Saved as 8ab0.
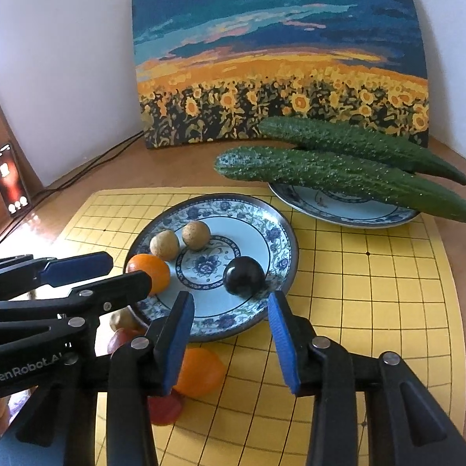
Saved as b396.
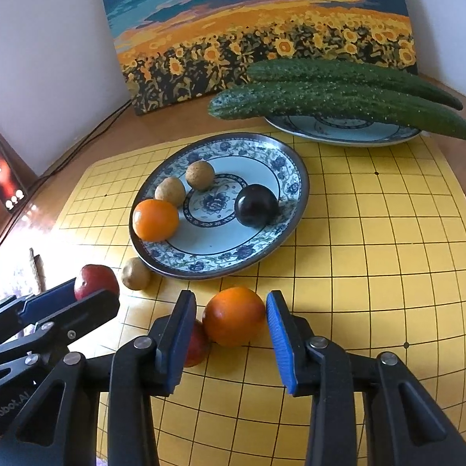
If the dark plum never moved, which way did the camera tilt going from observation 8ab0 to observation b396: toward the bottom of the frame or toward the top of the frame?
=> toward the bottom of the frame
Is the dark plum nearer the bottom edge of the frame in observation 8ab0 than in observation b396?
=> yes
